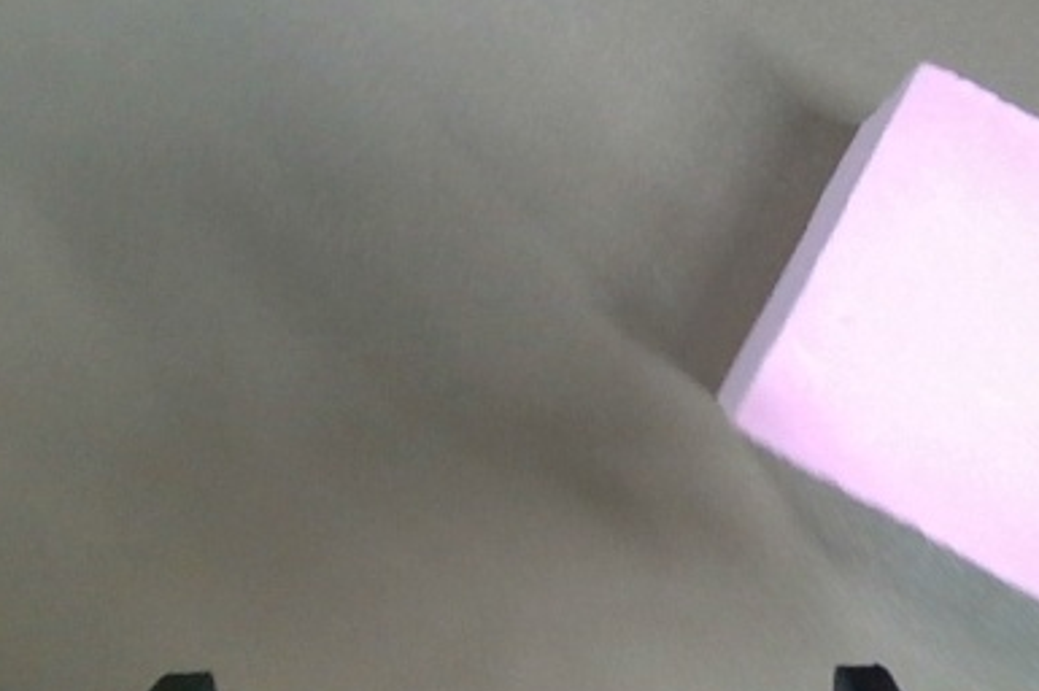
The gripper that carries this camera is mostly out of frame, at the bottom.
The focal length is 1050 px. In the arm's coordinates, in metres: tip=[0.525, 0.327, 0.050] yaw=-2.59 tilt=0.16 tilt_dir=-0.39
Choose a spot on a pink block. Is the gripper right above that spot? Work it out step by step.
Pink block: at (997, 330)
Spot straight below the gripper: (568, 592)
Error right in the picture ≈ 0.072 m
Error up in the picture ≈ 0.054 m
Picture right, in the arm's axes = (cos(yaw), sin(yaw)) = (cos(-2.59), sin(-2.59)) = (-0.852, -0.524)
Picture up, in the arm's axes = (-sin(yaw), cos(yaw)) = (0.524, -0.852)
Move = error right × picture right + error up × picture up = 0.072 × (-0.852, -0.524) + 0.054 × (0.524, -0.852) = (-0.033, -0.084) m
Goal = tip + move = (0.525, 0.327) + (-0.033, -0.084) = (0.492, 0.243) m
Length of the move = √((-0.033)² + (-0.084)²) = 0.090 m
Lined up (within 0.02 m)? 0.090 ≥ 0.02, so no
